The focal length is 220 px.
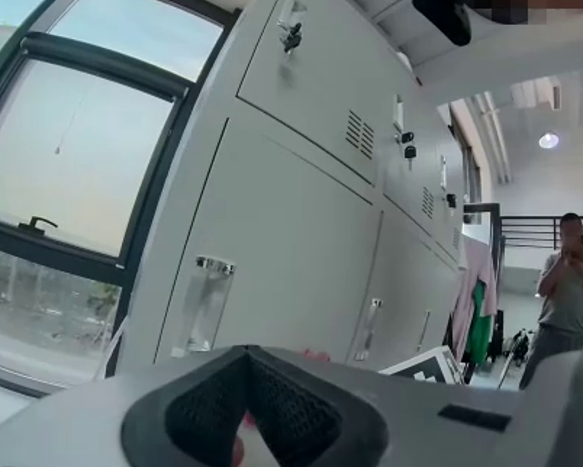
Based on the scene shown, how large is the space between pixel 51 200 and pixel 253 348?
3.195 feet

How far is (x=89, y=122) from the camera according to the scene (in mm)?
580

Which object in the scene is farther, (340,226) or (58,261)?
(58,261)

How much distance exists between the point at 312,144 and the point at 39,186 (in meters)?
0.973

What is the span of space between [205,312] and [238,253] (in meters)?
0.070

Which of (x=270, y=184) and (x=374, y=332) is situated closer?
(x=270, y=184)

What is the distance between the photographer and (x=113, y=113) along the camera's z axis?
0.641m

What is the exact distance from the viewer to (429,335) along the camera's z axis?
22.60 inches

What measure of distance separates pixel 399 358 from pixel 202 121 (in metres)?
0.587

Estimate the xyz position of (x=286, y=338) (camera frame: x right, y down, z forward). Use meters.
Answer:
(-0.003, 0.131, 0.258)

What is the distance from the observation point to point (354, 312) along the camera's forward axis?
339 mm

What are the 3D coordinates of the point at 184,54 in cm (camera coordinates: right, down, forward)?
(-47.5, -90.4, 82.2)

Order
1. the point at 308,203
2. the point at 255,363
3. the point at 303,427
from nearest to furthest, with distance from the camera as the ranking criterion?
1. the point at 303,427
2. the point at 255,363
3. the point at 308,203

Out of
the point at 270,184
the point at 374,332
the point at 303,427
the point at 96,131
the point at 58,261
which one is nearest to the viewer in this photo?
the point at 303,427

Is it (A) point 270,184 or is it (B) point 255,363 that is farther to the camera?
(A) point 270,184

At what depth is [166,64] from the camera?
0.768 metres

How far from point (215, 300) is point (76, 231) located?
2.676 ft

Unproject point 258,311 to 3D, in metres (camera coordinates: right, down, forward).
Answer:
(-0.034, 0.087, 0.234)

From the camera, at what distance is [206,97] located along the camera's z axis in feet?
0.654

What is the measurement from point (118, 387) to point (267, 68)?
334 mm

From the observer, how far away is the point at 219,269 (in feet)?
0.678

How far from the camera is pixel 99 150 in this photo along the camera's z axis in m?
0.616

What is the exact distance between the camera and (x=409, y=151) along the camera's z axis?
404mm
